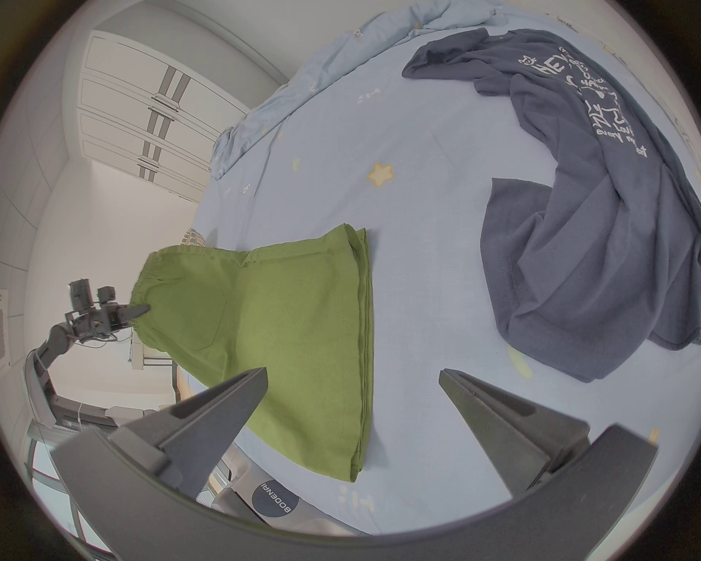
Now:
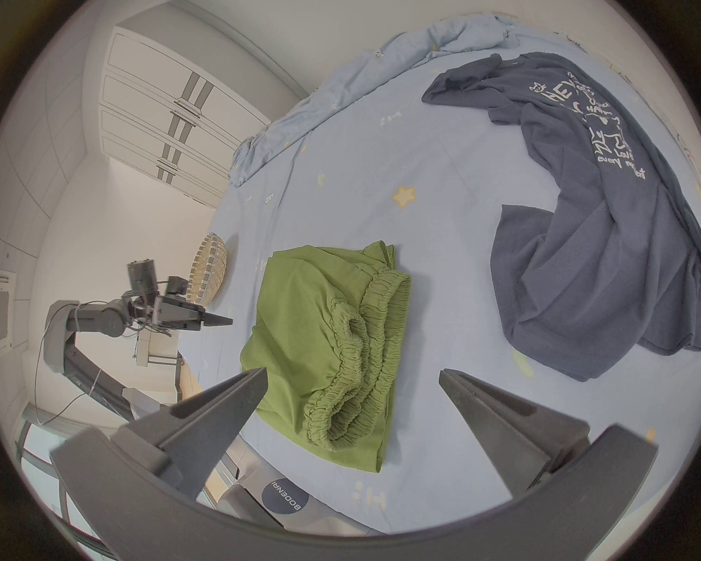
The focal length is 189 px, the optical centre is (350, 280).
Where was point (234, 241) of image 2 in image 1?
[213, 236]
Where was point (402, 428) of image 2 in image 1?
[384, 434]
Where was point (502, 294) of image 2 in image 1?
[495, 282]
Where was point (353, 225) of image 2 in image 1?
[327, 210]
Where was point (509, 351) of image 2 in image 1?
[504, 348]
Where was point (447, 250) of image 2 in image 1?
[429, 232]
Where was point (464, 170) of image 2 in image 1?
[448, 143]
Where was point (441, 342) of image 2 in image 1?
[424, 338]
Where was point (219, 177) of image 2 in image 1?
[201, 171]
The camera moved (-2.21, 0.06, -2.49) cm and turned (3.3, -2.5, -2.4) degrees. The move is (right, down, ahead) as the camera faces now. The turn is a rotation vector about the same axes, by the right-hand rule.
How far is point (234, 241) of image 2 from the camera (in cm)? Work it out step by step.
Same point in image 1: (213, 236)
Lens distortion: too large to triangulate
Estimated depth: about 60.3 cm
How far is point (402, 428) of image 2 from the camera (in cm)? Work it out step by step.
Same point in image 1: (384, 434)
Lens distortion: too large to triangulate
Estimated depth: about 16.2 cm
